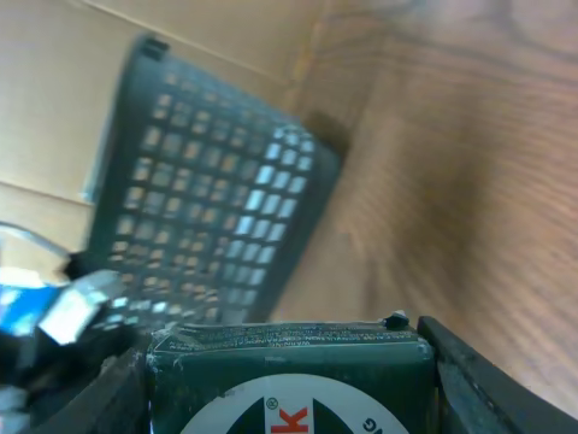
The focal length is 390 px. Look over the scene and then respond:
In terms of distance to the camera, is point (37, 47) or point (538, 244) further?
point (37, 47)

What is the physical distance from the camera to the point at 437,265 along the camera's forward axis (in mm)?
308

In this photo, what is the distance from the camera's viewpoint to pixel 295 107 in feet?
2.490

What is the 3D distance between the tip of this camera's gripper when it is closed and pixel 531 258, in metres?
0.208

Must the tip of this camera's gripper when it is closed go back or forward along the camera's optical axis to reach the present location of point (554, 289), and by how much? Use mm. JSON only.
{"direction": "forward", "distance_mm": 127}

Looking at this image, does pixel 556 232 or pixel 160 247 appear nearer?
pixel 556 232

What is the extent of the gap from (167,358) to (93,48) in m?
0.815

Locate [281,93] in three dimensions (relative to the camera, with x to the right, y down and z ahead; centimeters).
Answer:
(-1.7, -26.7, 84.3)

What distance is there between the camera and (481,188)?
290 mm

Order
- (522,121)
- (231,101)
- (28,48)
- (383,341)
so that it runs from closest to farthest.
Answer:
(383,341) < (522,121) < (231,101) < (28,48)

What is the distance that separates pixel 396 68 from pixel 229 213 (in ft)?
0.849

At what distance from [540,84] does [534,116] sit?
0.022 m

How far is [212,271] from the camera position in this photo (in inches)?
20.12

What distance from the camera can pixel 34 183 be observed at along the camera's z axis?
0.795 meters

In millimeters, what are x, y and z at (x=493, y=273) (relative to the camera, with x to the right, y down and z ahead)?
(135, 37, 261)

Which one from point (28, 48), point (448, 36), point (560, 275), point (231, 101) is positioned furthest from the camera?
point (28, 48)

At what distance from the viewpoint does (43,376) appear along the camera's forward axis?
10.44 inches

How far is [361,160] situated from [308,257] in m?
0.146

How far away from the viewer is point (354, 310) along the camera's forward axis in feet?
1.293

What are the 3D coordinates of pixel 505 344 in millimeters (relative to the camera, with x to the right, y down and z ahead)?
(131, 77, 240)

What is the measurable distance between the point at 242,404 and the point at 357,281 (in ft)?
1.105

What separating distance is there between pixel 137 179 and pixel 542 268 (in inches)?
14.83

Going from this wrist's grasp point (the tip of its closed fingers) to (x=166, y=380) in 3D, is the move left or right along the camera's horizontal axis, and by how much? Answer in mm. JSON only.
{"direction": "left", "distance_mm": 21}

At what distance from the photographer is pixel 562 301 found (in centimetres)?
21.7

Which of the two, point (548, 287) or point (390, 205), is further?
point (390, 205)

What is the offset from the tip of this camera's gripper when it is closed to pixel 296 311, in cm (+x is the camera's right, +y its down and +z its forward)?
(1.3, 8.8, 41.4)

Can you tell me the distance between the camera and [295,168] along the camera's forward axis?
48.3cm
